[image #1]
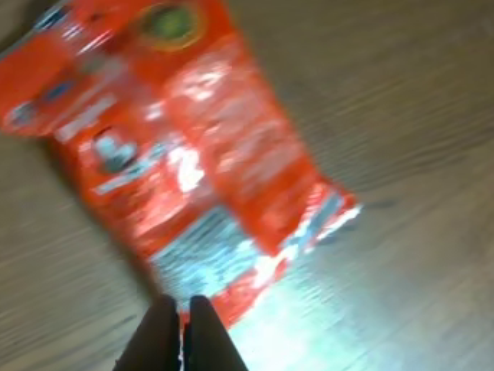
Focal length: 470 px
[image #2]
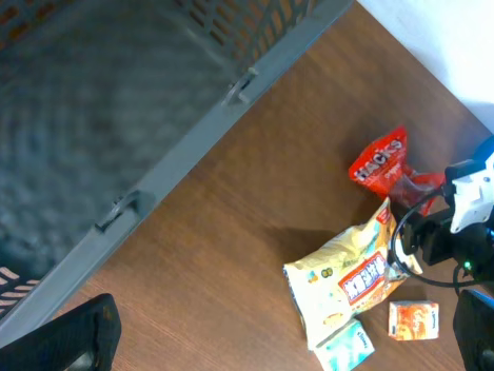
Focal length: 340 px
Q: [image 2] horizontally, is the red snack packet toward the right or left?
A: Right
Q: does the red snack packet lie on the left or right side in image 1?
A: Left
